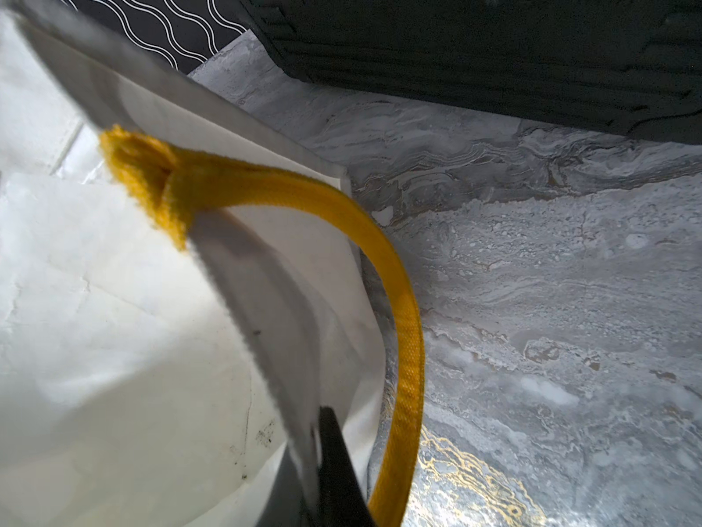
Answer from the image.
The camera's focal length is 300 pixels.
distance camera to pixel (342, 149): 32 cm
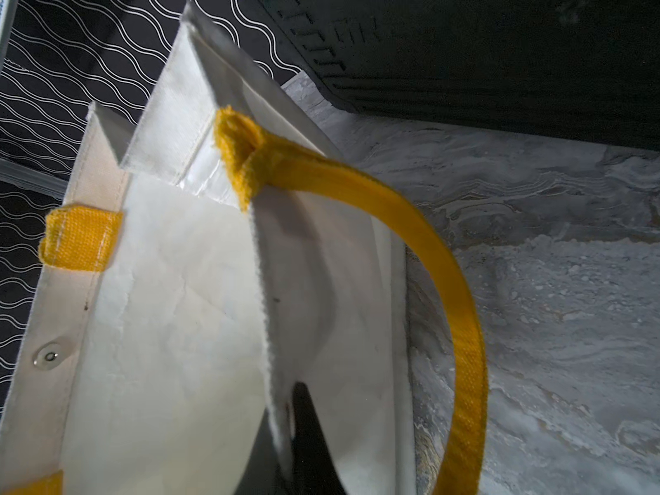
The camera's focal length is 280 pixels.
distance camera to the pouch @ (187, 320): 22 cm
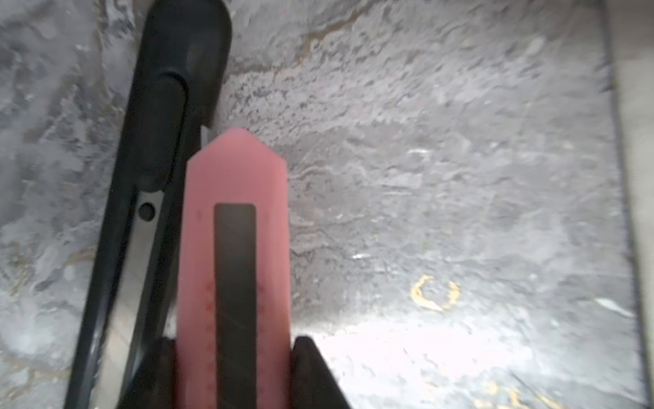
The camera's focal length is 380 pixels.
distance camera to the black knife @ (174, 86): 10 cm
